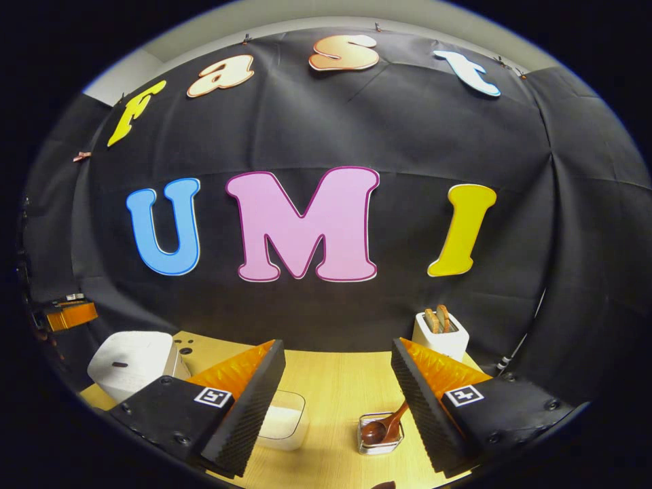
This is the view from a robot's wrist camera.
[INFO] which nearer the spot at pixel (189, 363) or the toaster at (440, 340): toaster at (440, 340)
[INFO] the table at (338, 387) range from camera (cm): 47.3
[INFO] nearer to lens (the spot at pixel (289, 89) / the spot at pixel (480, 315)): spot at pixel (289, 89)
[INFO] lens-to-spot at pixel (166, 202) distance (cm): 49.1
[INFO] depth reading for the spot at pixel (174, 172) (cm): 46.9
